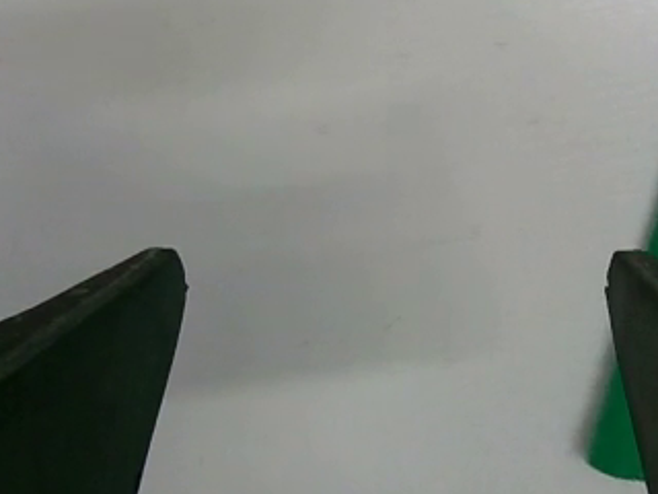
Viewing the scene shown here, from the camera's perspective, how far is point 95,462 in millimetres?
121

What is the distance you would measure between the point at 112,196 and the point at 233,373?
75 mm

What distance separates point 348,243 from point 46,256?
106 millimetres

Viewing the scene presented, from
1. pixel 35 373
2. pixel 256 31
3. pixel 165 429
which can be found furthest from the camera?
pixel 165 429

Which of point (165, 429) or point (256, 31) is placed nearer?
point (256, 31)

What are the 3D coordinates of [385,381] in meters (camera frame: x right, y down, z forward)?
(0.021, 0.048, 0.291)

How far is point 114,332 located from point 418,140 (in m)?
0.155

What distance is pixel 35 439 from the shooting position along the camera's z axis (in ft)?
0.340

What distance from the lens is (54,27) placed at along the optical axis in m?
0.266

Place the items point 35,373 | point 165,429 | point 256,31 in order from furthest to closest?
point 165,429 → point 256,31 → point 35,373

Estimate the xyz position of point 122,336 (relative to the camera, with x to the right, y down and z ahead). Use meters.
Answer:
(-0.031, 0.013, 0.130)

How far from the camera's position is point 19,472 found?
100mm

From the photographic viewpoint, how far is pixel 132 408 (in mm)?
134

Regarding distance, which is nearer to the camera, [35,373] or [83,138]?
[35,373]

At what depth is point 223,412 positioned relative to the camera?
304 millimetres

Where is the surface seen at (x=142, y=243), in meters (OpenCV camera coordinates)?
(-0.063, -0.002, 0.287)

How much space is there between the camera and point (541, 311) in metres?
0.274

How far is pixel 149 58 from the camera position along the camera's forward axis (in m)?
0.265

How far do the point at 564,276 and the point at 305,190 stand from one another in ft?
0.303

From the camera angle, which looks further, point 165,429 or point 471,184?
point 165,429

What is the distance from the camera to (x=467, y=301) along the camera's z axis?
276mm

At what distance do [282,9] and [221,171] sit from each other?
5.8 centimetres

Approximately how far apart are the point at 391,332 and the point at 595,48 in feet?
0.388
